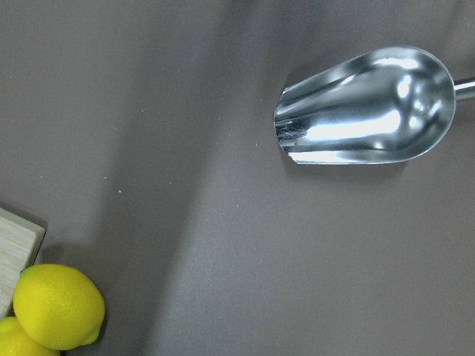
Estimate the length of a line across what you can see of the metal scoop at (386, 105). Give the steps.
Real size ≈ 15.0 cm
Edges: (277, 105), (455, 105)
Size in pixels = 455 - 277 = 178 px
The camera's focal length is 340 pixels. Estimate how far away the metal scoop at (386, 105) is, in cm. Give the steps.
Depth = focal length · real size / size in pixels = 340 · 15.0 / 178 = 28.7 cm
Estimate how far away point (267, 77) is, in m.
0.332
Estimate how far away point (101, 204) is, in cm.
34.8
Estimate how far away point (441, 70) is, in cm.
28.5
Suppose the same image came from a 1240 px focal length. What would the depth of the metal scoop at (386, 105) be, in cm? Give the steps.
Depth = focal length · real size / size in pixels = 1240 · 15.0 / 178 = 104.5 cm
